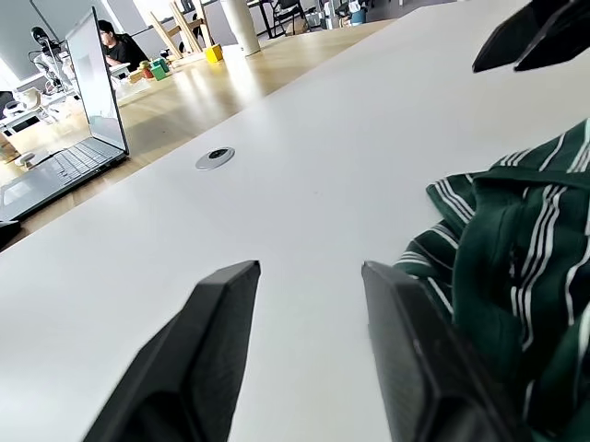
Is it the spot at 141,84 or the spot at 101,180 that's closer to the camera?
The spot at 101,180 is closer to the camera.
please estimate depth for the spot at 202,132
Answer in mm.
The spot at 202,132 sits about 494 millimeters away.
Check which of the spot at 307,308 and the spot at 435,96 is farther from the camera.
The spot at 435,96, I'd say.
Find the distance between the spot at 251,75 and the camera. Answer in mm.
It's 689 millimeters away.
